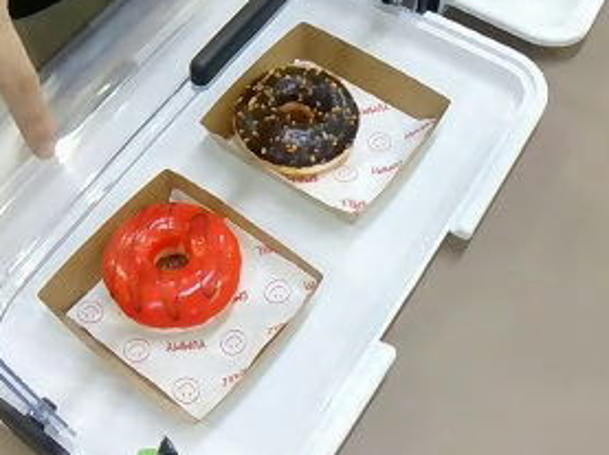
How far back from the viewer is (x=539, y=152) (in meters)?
0.61

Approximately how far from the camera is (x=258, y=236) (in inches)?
21.18

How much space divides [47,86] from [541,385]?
0.36 m

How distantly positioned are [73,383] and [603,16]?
553mm

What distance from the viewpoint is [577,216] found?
0.58 meters

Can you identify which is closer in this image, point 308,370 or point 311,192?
point 308,370

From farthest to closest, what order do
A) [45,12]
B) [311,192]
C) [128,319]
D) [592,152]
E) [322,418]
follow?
[45,12] > [592,152] > [311,192] > [128,319] > [322,418]

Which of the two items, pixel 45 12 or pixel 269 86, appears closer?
pixel 269 86

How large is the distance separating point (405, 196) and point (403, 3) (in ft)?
0.58

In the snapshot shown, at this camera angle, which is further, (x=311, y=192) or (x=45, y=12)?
(x=45, y=12)

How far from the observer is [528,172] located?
0.60 meters

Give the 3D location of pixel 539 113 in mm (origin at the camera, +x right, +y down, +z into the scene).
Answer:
(183, -89, 597)

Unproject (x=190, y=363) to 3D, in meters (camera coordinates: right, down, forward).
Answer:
(-0.075, 0.089, 0.511)

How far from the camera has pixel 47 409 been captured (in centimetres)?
43.0

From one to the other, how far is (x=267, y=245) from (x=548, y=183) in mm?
223

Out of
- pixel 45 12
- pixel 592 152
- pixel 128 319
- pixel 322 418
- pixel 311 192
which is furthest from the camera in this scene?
pixel 45 12

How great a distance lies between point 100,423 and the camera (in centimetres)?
48.7

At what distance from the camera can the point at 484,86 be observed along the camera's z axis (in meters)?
0.62

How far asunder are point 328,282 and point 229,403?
107 mm

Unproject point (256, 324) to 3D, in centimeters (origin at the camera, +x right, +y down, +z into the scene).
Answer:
(-3.2, 6.4, 52.5)

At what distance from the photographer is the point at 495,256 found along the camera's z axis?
22.14 inches

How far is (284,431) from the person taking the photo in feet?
1.60

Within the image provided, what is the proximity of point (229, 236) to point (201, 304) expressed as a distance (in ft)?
0.17
